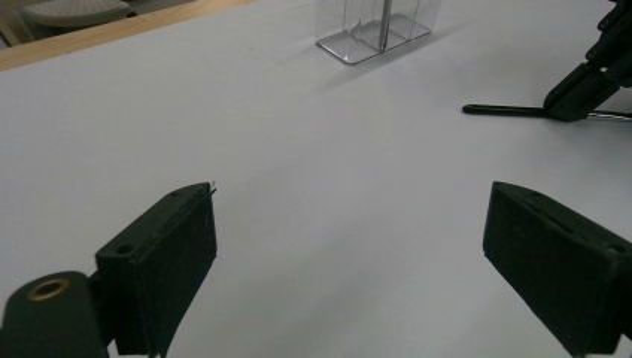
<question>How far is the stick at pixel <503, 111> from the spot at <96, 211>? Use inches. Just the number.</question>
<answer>12.3</answer>
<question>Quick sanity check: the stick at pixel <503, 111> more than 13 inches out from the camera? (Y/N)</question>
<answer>N</answer>
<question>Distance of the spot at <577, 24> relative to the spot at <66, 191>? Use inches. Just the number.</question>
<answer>21.2</answer>
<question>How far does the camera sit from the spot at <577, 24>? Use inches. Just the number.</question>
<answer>15.0</answer>
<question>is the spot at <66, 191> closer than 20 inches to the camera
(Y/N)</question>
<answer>Y</answer>
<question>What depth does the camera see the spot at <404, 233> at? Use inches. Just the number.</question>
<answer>7.8</answer>
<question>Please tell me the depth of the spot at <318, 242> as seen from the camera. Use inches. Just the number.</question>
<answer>7.6</answer>
